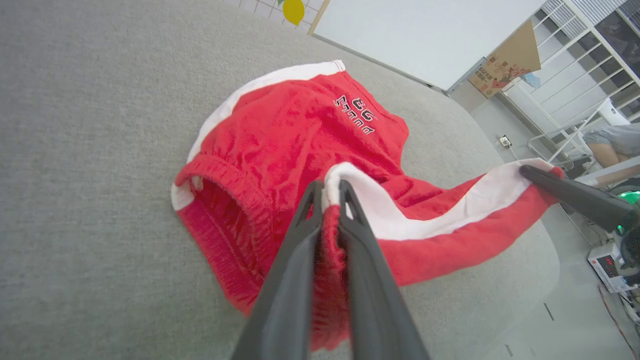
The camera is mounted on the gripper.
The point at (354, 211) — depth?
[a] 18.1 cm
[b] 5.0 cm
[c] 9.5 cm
c
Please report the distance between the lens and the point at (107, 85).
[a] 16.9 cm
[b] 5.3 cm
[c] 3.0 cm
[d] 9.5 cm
a
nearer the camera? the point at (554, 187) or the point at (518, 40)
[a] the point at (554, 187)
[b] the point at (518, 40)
a
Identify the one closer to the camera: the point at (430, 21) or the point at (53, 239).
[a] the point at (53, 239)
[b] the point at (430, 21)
a
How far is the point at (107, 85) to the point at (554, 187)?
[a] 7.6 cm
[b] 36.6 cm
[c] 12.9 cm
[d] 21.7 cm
b
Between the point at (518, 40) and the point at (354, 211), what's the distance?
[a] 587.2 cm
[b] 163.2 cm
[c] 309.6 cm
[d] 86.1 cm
c
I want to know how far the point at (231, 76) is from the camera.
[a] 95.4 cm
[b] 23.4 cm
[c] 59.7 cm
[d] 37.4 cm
b
